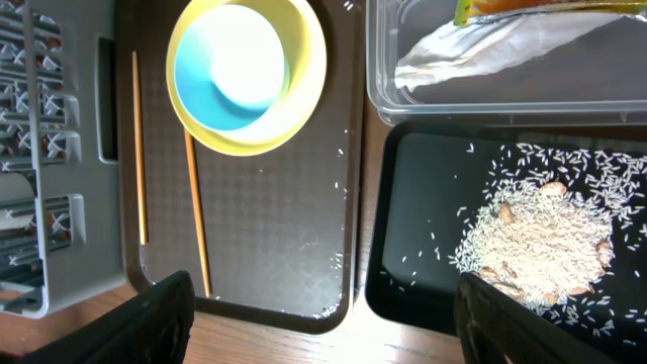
- Does the brown tray at pixel x=279, y=212 lie closer than 50 centimetres to the tips of the claw? Return a boolean.
- True
- Do I correct left or right to get aligned with the black tray at pixel x=423, y=193? Tell me briefly.
- Right, judging by the image.
- how far ahead of the gripper tips is the black tray at pixel x=423, y=193 along its axis
Tell me briefly.
- Roughly 21.8 centimetres ahead of the tips.
